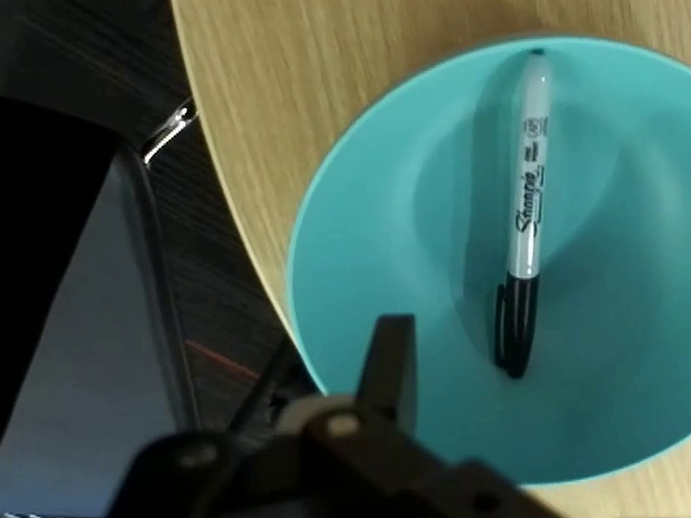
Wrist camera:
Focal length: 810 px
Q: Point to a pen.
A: (526, 211)
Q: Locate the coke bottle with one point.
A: no coke bottle in view
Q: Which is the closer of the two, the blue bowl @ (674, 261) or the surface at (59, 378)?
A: blue bowl @ (674, 261)
